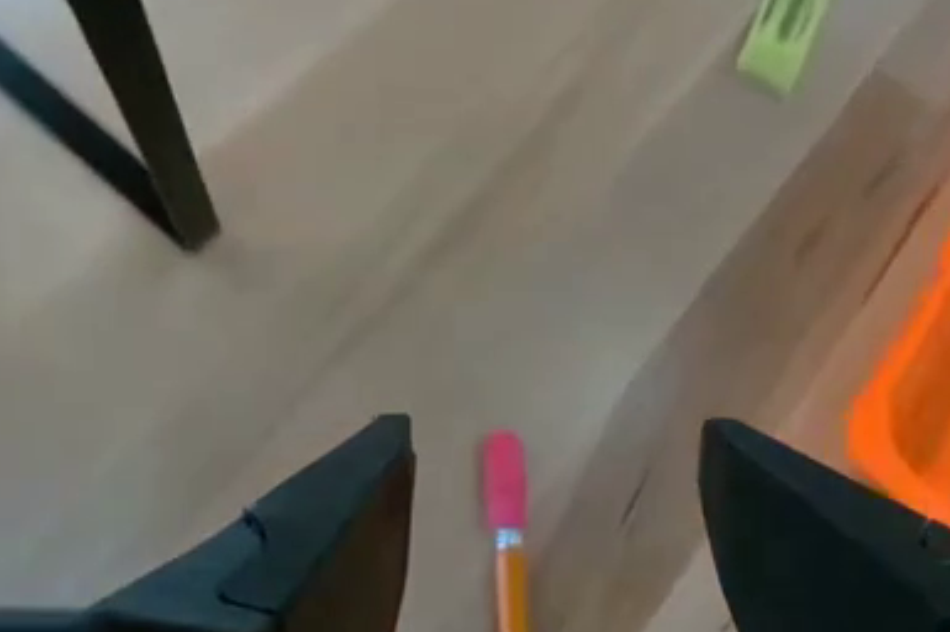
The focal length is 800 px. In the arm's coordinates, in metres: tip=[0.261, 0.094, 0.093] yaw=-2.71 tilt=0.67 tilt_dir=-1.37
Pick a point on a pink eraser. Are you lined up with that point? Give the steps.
Pink eraser: at (504, 480)
Where the gripper would land if lowered vertically: (466, 511)
Error right in the image ~ 0.010 m
Error up in the image ~ 0.009 m
Image right, in the arm's axes = (cos(yaw), sin(yaw)) = (cos(-2.71), sin(-2.71)) = (-0.908, -0.418)
Image up, in the arm's axes = (-sin(yaw), cos(yaw)) = (0.418, -0.908)
Move = error right * image right + error up * image up = 0.010 * (-0.908, -0.418) + 0.009 * (0.418, -0.908) = (-0.005, -0.012) m
Goal = tip + move = (0.261, 0.094) + (-0.005, -0.012) = (0.256, 0.082) m
Distance to move = sqrt((-0.005)**2 + (-0.012)**2) = 0.013 m
Lined up (within 0.02 m)? 0.013 < 0.02, so yes
